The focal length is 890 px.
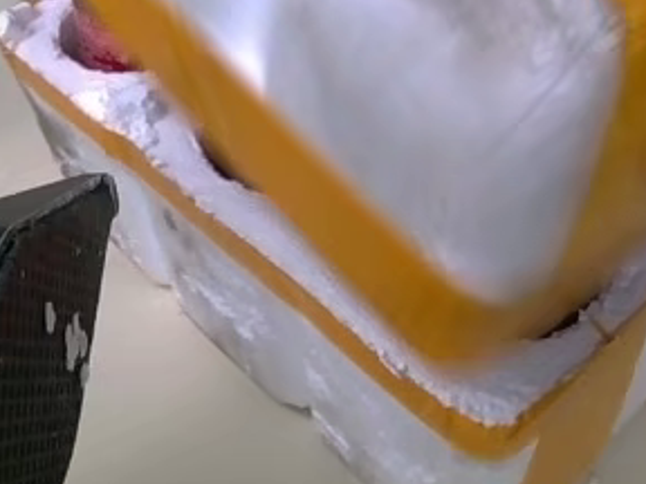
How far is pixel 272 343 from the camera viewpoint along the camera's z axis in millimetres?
288

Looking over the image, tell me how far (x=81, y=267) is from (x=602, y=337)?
16.1cm

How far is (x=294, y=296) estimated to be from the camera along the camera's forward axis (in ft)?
0.825

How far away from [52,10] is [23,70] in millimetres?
30

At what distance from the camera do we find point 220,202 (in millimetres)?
262

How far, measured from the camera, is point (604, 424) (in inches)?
11.00

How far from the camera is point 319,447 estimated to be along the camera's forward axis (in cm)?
31.9

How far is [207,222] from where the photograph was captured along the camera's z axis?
26.7 centimetres

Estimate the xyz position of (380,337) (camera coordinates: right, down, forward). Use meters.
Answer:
(0.015, 0.024, 0.232)

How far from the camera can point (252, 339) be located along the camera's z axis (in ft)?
0.978

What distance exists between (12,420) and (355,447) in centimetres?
21.8

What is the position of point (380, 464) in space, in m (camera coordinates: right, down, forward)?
(0.017, 0.067, 0.275)

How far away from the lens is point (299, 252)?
0.253 m

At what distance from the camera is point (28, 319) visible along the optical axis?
7.6cm

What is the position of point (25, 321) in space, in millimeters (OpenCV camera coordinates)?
(-25, 7, 76)
